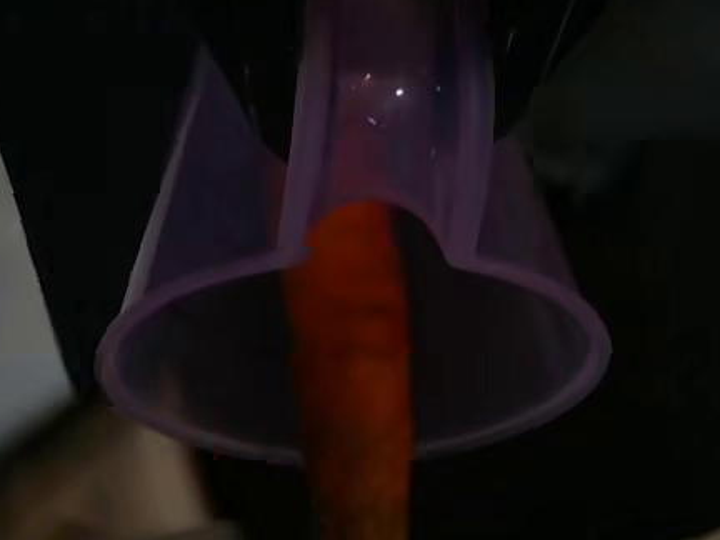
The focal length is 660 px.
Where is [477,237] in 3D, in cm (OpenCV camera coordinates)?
(1.5, -0.4, 8.7)

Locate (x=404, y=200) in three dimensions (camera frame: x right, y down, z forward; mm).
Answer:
(5, -9, 82)

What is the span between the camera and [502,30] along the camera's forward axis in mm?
75

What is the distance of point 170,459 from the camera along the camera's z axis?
644mm

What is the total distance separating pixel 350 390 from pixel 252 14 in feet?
0.199

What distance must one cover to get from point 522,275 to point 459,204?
1.6 cm

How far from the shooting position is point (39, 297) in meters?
0.628

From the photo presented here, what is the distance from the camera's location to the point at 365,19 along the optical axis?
0.080m

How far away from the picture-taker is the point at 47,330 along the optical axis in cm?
63.2

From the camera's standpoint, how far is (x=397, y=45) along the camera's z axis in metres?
0.080

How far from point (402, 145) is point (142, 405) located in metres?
0.082

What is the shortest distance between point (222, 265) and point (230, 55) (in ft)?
0.103

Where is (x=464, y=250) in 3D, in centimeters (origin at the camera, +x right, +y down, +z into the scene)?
(1.3, -0.3, 8.7)

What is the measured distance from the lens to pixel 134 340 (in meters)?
0.120

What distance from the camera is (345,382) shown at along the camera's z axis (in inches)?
4.18

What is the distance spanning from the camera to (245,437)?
0.480 feet
